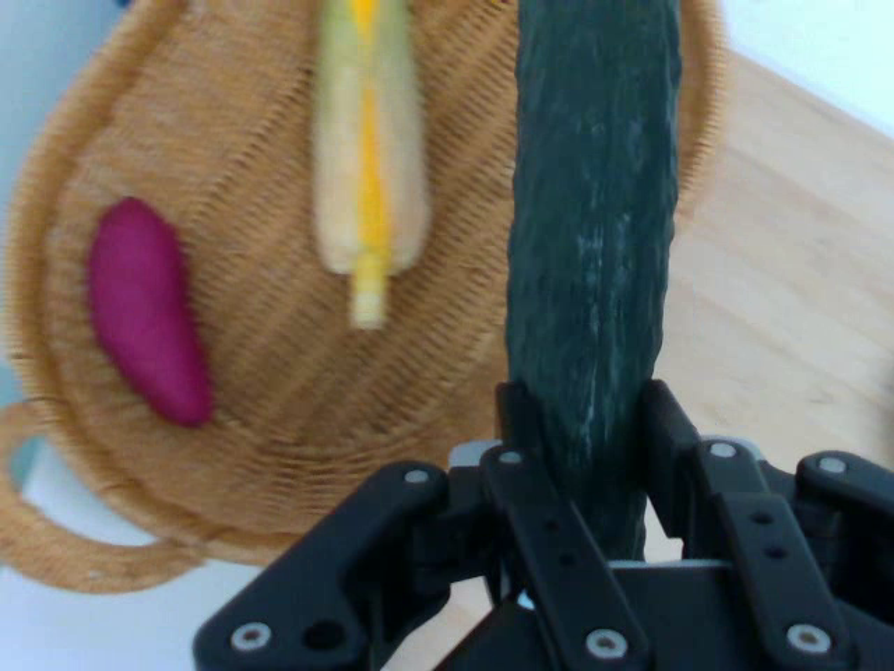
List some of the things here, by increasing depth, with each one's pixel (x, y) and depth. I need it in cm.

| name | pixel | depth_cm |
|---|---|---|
| yellow corn cob | [372, 213] | 38.5 |
| purple sweet potato | [138, 292] | 40.4 |
| wicker basket | [197, 111] | 44.3 |

